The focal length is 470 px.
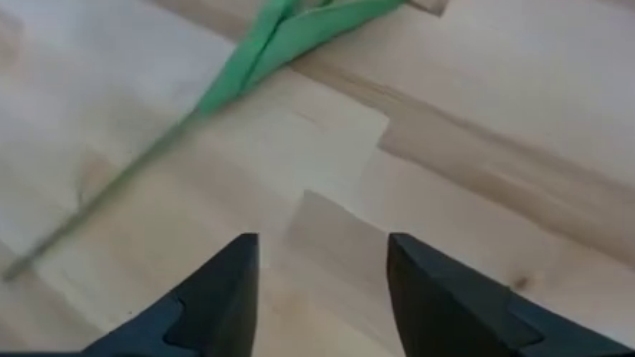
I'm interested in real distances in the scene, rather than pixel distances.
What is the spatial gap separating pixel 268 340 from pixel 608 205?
152 millimetres

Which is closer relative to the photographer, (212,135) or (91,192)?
(212,135)

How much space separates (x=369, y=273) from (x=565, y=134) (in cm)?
9.3

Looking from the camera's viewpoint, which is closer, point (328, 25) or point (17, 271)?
point (328, 25)

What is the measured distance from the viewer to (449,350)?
0.078 metres

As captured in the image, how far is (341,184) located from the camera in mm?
206

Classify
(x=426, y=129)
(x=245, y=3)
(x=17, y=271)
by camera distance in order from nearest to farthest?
(x=426, y=129) < (x=245, y=3) < (x=17, y=271)

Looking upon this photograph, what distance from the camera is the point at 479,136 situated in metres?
0.185

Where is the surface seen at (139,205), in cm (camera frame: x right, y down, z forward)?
(-9.8, 1.5, 25.0)

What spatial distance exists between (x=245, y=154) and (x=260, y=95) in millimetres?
29

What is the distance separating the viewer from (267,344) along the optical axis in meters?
0.222

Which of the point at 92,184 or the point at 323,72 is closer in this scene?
the point at 323,72

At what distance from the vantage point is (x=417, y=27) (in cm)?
19.3

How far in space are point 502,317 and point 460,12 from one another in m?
0.148

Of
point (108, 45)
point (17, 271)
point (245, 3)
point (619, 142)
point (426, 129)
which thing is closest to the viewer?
point (619, 142)

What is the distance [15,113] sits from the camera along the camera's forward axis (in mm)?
288

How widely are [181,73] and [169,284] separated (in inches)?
4.37

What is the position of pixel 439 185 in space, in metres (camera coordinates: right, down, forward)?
(0.049, 0.003, 0.191)

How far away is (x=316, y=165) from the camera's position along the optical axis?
0.692 feet

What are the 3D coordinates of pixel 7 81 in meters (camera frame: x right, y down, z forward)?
(-0.201, -0.063, 0.289)

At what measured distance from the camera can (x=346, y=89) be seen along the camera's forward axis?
0.671 ft

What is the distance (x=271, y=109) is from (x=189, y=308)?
0.525 ft

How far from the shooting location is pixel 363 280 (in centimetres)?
20.4
